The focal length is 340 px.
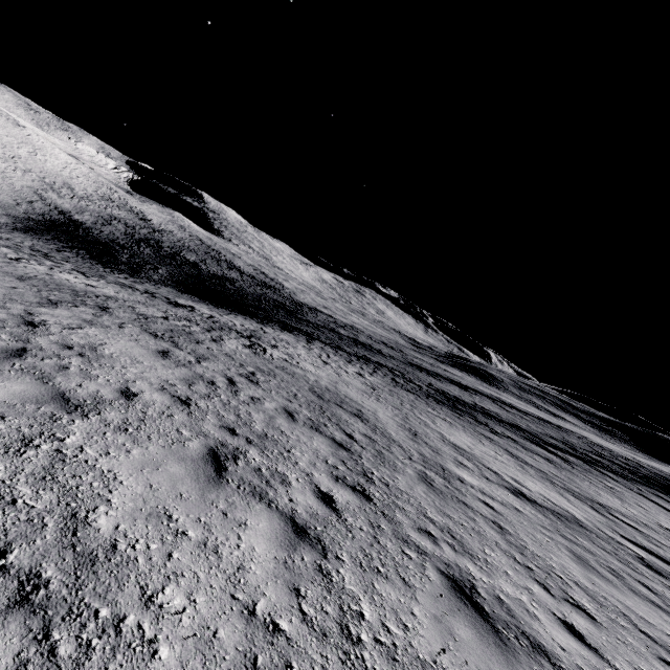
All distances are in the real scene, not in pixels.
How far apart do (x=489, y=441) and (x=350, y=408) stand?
455 inches

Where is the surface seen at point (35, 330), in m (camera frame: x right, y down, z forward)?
(-6.63, -0.10, 7.41)

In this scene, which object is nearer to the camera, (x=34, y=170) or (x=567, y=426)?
(x=567, y=426)

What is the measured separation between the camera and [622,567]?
905cm

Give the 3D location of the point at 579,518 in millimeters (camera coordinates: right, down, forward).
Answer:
(8865, 6663, 12148)

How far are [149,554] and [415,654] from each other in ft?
9.27

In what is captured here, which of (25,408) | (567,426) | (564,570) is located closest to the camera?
(25,408)

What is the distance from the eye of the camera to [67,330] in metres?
8.35

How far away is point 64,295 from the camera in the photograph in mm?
12094

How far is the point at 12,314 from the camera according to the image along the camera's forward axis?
7770 millimetres

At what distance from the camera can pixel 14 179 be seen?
67.9 m

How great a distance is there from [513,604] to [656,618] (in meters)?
4.77

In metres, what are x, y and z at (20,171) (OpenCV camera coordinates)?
(-67.79, -35.30, 72.19)

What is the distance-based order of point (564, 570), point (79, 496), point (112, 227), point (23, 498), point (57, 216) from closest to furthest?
point (23, 498), point (79, 496), point (564, 570), point (57, 216), point (112, 227)

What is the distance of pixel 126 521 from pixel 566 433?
4273cm

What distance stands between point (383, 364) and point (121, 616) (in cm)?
3871

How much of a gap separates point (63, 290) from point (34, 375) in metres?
9.61

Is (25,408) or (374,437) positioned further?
(374,437)

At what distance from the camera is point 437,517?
6.82 meters

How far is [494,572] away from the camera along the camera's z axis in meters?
5.68

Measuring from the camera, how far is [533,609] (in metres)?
5.09

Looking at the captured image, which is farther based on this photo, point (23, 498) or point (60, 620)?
point (23, 498)

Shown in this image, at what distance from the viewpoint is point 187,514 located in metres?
3.90
